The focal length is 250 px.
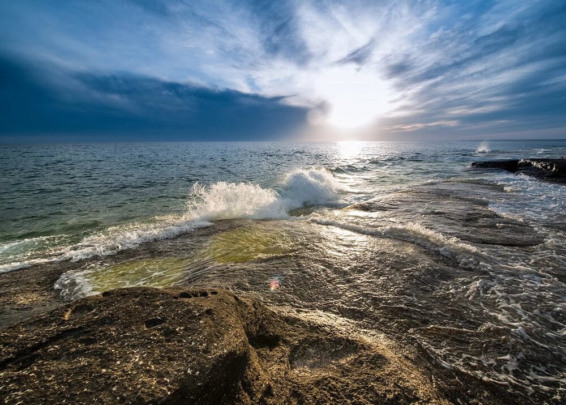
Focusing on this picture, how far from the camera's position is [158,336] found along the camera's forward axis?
2033 millimetres

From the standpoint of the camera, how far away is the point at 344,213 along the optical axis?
10.3 meters

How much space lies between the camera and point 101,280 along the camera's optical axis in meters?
5.12

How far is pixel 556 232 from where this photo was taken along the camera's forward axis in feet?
23.3

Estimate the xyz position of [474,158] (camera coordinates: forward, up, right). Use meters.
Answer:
(41.91, 7.44, 32.27)

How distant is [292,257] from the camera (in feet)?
18.3

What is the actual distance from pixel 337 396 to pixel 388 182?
1987 cm

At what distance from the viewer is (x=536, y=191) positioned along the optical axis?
44.0ft

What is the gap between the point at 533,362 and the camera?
2828mm

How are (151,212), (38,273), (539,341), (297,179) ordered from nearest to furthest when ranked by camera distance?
(539,341) → (38,273) → (151,212) → (297,179)

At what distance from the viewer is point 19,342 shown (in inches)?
75.2

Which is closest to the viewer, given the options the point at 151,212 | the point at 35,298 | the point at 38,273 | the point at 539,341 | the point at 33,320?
the point at 33,320

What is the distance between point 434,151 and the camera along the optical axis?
6919cm

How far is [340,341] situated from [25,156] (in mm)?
71573

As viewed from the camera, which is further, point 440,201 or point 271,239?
point 440,201

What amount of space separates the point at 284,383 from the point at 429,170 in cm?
2996

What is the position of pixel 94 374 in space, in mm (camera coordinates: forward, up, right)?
(1669, -1151, -1266)

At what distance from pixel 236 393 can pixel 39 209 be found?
14.6m

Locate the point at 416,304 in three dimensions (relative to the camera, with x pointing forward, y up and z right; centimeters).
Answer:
(374, -153, 201)

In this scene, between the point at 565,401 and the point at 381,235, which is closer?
the point at 565,401

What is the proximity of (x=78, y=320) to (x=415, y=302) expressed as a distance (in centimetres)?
417

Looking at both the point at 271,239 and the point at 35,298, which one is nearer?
the point at 35,298

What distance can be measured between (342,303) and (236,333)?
2050mm
